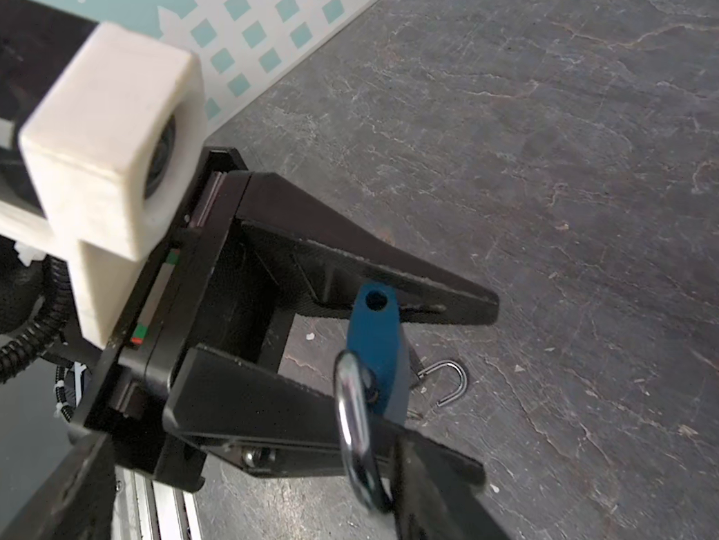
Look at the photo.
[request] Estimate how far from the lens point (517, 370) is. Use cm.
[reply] 37.8cm
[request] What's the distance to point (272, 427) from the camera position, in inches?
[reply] 4.8in
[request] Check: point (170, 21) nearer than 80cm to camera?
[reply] yes
